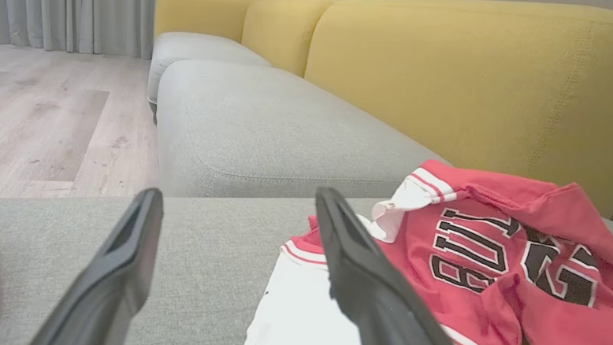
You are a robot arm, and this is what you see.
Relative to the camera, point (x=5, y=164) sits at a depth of 109 centimeters.
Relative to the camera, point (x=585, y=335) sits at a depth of 29 centimeters.
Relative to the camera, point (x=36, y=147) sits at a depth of 124 centimeters.
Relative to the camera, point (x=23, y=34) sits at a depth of 286 centimeters.
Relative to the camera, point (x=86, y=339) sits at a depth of 6 centimeters.
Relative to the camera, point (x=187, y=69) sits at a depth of 125 centimeters.
